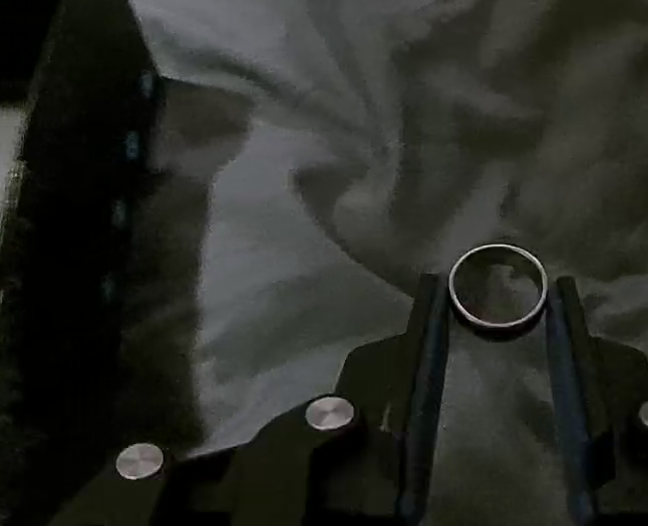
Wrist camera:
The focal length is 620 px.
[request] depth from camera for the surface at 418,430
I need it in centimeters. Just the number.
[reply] 8.7
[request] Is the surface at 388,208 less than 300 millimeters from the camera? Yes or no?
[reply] yes
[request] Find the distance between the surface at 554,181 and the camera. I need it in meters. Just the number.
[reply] 0.175
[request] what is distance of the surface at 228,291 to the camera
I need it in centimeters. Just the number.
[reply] 16.0
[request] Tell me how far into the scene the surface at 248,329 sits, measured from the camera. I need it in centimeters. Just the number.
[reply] 15.6
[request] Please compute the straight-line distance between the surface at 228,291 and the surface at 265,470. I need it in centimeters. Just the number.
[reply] 8.5
